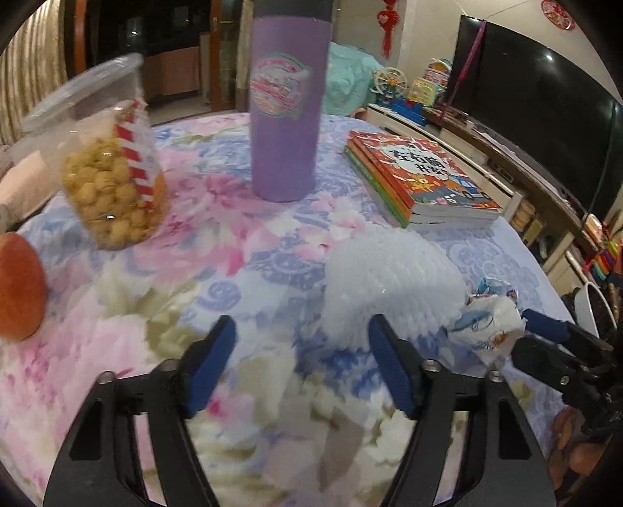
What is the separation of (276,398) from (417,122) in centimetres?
161.7

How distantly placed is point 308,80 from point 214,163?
0.523 ft

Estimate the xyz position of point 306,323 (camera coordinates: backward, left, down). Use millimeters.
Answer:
(-138, -4, 39)

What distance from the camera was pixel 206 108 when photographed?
2.100 meters

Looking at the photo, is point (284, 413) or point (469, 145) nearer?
point (284, 413)

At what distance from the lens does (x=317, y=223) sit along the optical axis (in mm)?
197

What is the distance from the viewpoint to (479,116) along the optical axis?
0.895 m

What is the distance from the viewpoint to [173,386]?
6.3cm

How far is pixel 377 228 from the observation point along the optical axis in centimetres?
19.9

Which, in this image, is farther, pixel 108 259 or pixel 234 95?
pixel 234 95

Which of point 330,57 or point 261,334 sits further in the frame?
point 330,57

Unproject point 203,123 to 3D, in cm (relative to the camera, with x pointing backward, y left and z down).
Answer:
(-35.3, 17.0, -23.5)

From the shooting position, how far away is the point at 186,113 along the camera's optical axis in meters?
2.019

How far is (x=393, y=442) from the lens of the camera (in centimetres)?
8.9

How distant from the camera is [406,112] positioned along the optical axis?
4.124 ft

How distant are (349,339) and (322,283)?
0.157 ft

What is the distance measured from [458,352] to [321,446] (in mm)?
106
